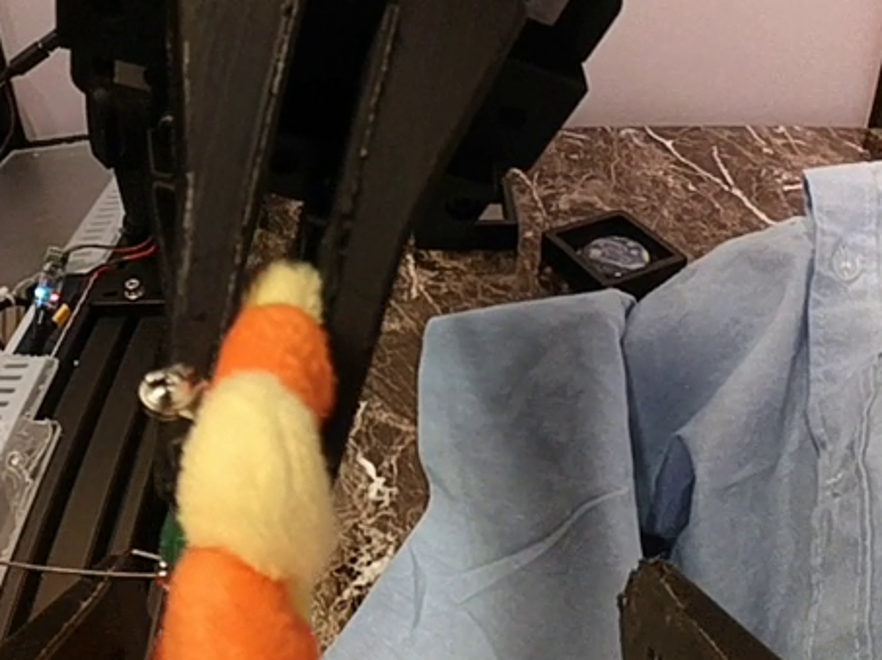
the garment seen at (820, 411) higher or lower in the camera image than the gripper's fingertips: Higher.
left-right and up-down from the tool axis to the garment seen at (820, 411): Right 13.9 cm, down 3.3 cm.
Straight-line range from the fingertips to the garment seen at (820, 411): 16.3 cm.
